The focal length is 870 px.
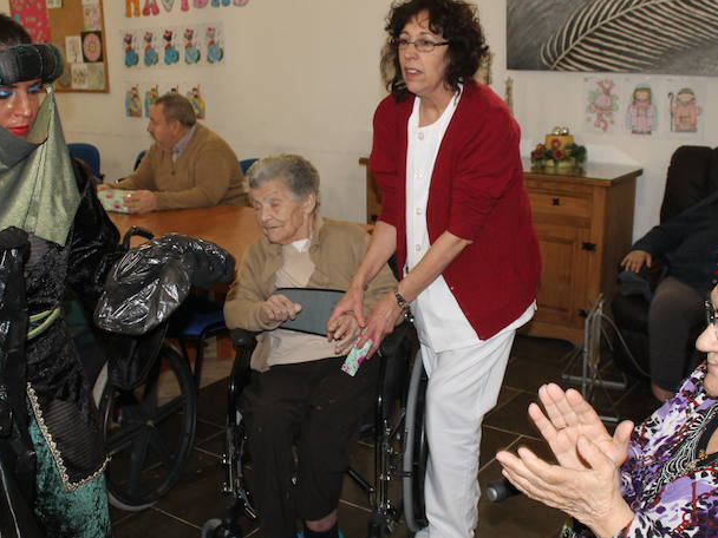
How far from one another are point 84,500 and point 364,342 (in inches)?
33.9

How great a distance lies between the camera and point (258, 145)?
6196 mm

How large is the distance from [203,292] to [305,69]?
258 cm

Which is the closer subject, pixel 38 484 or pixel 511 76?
pixel 38 484

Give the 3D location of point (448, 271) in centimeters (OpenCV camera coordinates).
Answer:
(24, 1, 237)

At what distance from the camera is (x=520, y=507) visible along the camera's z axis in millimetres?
2957

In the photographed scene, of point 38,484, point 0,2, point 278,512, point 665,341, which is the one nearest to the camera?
point 38,484

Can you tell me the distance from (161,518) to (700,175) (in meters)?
2.87

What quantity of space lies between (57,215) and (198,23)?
4.71 meters

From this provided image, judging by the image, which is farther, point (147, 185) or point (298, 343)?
point (147, 185)

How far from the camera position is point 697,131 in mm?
4421

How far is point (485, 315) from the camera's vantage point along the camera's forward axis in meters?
2.36

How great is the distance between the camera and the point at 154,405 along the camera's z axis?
10.5ft

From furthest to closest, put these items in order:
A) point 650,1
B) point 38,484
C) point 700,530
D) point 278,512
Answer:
point 650,1 → point 278,512 → point 38,484 → point 700,530

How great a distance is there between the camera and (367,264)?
8.34 ft

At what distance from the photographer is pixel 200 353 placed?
350cm

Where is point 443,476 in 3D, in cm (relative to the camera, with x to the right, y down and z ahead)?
(24, 59, 247)

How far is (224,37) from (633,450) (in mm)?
5088

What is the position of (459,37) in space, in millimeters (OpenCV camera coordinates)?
(264, -605, 2285)

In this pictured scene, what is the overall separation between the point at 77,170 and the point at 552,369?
9.15ft

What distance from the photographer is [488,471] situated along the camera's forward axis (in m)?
3.24

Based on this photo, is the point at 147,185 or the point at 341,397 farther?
the point at 147,185

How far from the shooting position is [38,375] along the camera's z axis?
1825 millimetres
